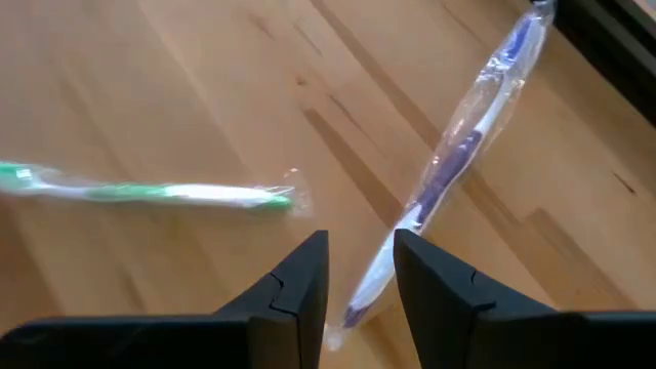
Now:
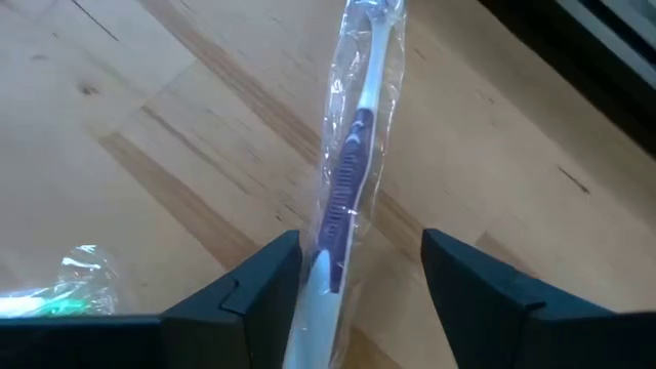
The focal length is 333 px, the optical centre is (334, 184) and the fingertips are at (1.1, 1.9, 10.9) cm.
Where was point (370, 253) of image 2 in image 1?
[461, 210]
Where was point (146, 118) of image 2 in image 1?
[330, 102]
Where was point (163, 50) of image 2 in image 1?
[345, 64]
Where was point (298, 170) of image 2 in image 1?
[420, 148]
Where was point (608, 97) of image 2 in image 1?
out of view
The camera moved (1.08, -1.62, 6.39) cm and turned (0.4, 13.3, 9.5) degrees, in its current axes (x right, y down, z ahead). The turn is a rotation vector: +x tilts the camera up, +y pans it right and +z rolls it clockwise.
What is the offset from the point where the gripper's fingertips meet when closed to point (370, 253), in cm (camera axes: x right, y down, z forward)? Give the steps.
Same point in image 1: (461, 210)
Lens distortion: small
Corrected for the turn = (461, 210) rotated by (-0.4, -13.3, -9.5) degrees = (381, 197)
Parallax in y = 197 - 253 = -56 px
Pixels from centre = 197 - 184 = 13 px
Depth = (focal length * move down - pixels from centre * move ahead) / parallax = (333 * (-1.62) - 13 * 6.39) / (-56) = (-539.46 - 83.07) / (-56) = -622.53 / (-56) = 11.1 cm
Right of the camera = (x - centre x) * depth / focal length = (370 - 334) * 11.1 / 333 = 1.2 cm
Down from the camera = (y - centre y) * depth / focal length = (253 - 184) * 11.1 / 333 = 2.3 cm
From the fingertips = (right, down, depth) - fingertips = (1.2, 2.3, 11.1) - (1.1, 1.9, 10.9) = (0.1, 0.4, 0.2) cm
Between the fingers? yes
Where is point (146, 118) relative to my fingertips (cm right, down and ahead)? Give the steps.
Same point in image 1: (330, 102)
Lens distortion: small
Corrected for the turn = (330, 102) rotated by (-0.4, -13.3, -9.5) degrees = (237, 110)
Parallax in x = 237 - 146 = 91 px
Pixels from centre = 237 - 334 = -97 px
Depth = (focal length * move right - pixels from centre * move ahead) / parallax = (333 * 1.08 - (-97) * 6.39) / 91 = (359.64 - (-619.83)) / 91 = 979.47 / 91 = 10.8 cm
Right of the camera = (x - centre x) * depth / focal length = (146 - 334) * 10.8 / 333 = -6.1 cm
Down from the camera = (y - centre y) * depth / focal length = (118 - 184) * 10.8 / 333 = -2.1 cm
From the fingertips = (right, down, depth) - fingertips = (-6.1, -2.1, 10.8) - (1.1, 1.9, 10.9) = (-7.2, -4.0, -0.1) cm
Between the fingers? no
